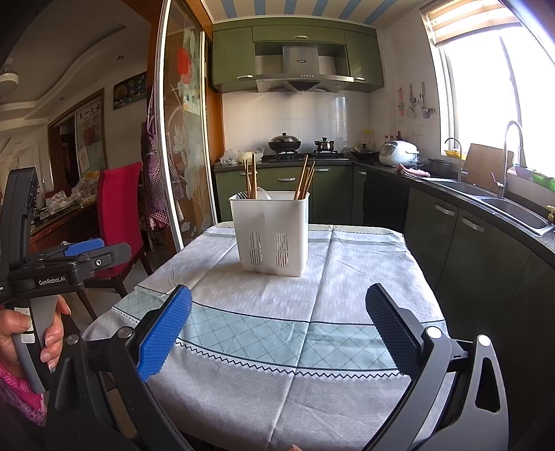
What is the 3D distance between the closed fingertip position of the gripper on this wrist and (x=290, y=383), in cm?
17.5

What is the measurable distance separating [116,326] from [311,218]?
75.58 inches

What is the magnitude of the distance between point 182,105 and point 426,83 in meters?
1.936

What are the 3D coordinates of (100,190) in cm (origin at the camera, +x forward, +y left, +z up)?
(75.8, 84.0, 18.5)

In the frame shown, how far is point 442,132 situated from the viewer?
116.8 cm

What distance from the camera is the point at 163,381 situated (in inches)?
7.91

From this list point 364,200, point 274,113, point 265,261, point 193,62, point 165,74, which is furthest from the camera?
point 274,113

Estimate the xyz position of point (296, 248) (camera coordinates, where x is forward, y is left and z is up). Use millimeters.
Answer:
(396, -39, -35)

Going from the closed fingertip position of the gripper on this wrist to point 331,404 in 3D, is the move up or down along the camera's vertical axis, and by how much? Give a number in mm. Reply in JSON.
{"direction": "down", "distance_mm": 164}

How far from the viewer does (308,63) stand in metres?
1.674

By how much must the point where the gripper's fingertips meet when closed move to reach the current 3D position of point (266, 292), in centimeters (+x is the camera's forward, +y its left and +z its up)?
(25.7, 1.7, -8.1)

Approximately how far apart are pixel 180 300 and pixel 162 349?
1.13 inches

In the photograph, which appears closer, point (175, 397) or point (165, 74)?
point (175, 397)

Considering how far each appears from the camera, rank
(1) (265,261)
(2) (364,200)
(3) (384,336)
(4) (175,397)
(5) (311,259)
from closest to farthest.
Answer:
1. (3) (384,336)
2. (4) (175,397)
3. (1) (265,261)
4. (5) (311,259)
5. (2) (364,200)

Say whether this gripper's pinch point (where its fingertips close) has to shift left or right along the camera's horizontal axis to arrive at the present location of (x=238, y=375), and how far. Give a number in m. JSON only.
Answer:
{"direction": "left", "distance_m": 0.049}

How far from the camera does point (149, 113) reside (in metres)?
1.082

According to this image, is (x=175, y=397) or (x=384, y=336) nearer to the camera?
(x=384, y=336)

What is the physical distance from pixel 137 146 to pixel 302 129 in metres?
2.137

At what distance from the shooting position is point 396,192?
3.806 ft

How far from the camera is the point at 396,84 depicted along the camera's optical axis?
5.064 ft

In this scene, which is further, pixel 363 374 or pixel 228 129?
pixel 228 129

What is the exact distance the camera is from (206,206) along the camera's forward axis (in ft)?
5.627

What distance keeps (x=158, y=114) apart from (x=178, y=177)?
1.335 ft

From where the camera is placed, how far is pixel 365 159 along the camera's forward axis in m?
1.900

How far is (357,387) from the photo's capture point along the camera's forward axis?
0.193 metres

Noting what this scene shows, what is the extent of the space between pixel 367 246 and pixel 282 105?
2165 mm

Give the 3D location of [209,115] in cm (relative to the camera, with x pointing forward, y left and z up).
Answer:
(181.2, 64.9, 111.7)
